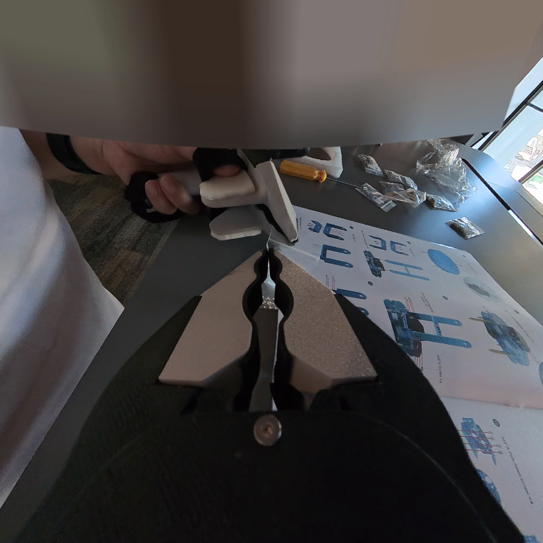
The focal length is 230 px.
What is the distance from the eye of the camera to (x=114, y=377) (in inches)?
2.56

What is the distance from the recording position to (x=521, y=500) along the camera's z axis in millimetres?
151

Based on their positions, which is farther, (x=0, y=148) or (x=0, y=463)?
(x=0, y=148)

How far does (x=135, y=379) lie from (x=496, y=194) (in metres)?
0.762

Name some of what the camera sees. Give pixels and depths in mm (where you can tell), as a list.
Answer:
- white foam block (332, 158): 400 mm
- yellow-handled screwdriver (302, 175): 337 mm
- small clear plastic bag (268, 289)
- dark table (188, 264): 200 mm
- white instruction sheet (411, 293): 237 mm

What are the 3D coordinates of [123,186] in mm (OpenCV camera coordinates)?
(-1132, -651, 1738)

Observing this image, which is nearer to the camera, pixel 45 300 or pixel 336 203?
pixel 45 300

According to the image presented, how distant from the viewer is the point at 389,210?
35.4 centimetres

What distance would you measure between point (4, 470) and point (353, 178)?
0.474 metres

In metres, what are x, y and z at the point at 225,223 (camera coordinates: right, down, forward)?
(-0.039, -0.041, 0.194)

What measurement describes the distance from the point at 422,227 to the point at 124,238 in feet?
5.389

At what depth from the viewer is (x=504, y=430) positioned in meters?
0.178

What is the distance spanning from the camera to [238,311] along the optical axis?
87 mm

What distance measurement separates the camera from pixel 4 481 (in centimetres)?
12.0

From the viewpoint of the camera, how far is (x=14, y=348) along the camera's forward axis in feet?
0.444

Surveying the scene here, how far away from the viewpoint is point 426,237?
1.096 ft

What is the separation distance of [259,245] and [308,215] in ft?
0.305
